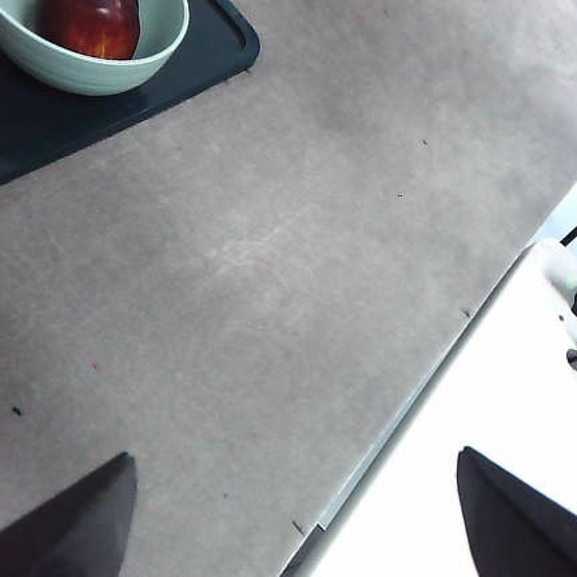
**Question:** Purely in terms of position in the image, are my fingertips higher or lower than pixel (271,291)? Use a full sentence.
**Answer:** In the image, the fingertips appear lower than pixel (271,291).

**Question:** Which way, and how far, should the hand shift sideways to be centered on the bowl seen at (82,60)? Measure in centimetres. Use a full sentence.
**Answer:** For the fingers to line up with the bowl seen at (82,60), the hand should shift 11.8 centimeters left.

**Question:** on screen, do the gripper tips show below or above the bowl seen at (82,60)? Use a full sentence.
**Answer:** In the image, the gripper tips are below the bowl seen at (82,60).

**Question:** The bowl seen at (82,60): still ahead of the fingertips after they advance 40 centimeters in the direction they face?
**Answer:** No

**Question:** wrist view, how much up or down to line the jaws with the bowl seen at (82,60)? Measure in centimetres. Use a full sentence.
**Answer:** From the hand camera's perspective, the bowl seen at (82,60) is offset from the gripper centerline by 8.8 centimeters up.

